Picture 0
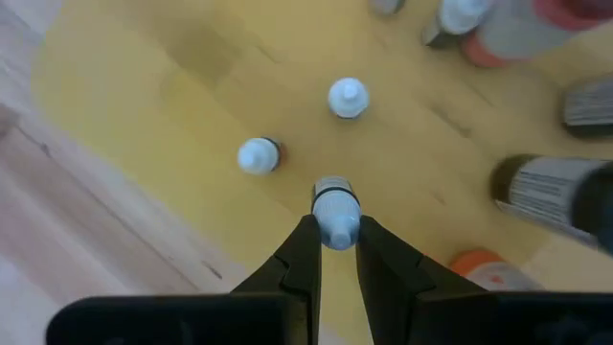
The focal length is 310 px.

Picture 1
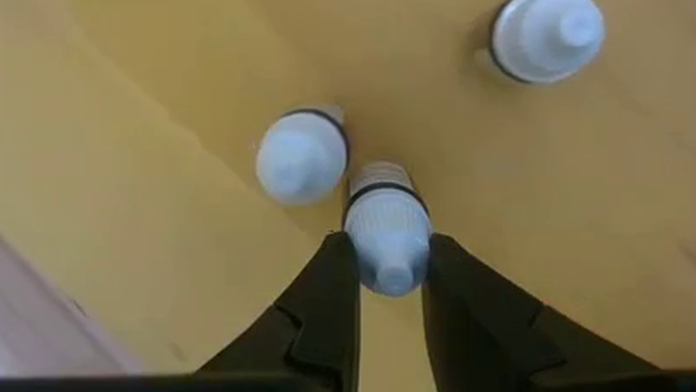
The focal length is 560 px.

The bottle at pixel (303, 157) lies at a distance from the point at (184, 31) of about 6.2 centimetres.
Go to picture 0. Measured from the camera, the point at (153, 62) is 18.2 centimetres away.
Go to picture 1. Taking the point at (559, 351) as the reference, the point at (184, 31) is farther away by 7.5 centimetres.
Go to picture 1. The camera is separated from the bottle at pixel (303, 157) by 10.0 centimetres.
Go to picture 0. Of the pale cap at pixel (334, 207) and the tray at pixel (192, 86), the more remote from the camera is the tray.
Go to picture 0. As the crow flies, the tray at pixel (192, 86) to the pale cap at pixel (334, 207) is 12.7 centimetres.
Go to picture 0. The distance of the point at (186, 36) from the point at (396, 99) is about 12.5 centimetres.
